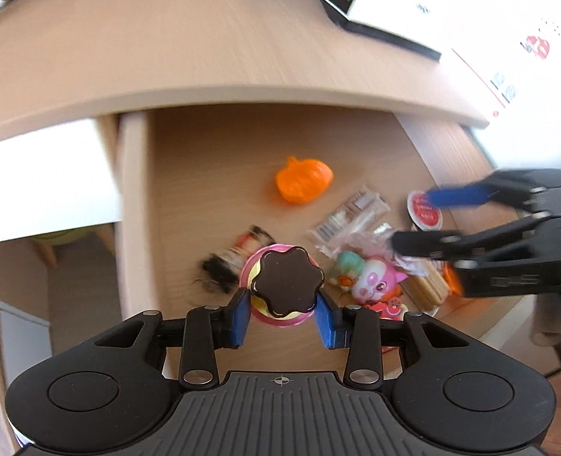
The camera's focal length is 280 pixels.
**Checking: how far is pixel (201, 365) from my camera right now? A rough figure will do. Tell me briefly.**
Roughly 0.06 m from the viewpoint.

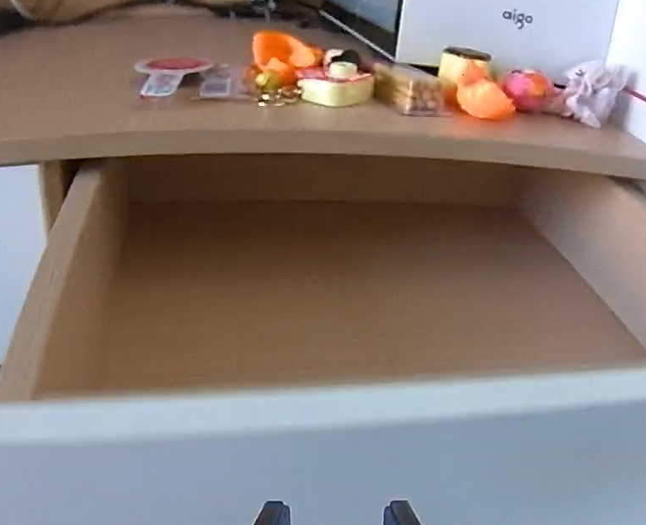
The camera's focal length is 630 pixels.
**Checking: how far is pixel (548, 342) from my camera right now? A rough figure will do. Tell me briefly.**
Roughly 0.43 m from the viewpoint.

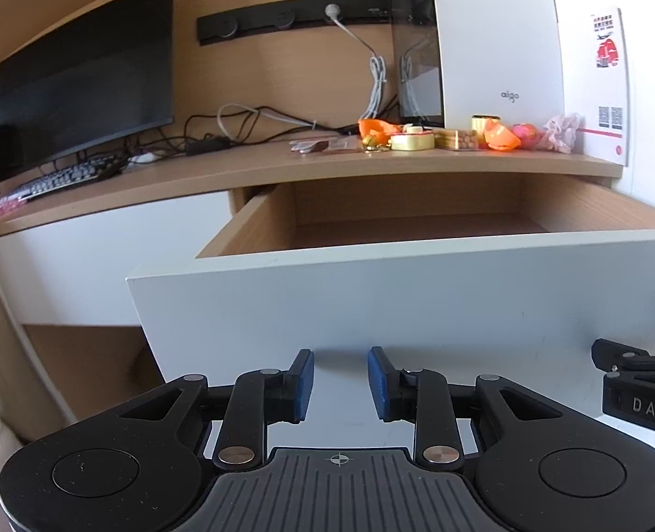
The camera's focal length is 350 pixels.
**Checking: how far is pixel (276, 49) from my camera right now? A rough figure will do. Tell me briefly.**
Roughly 0.76 m from the viewpoint.

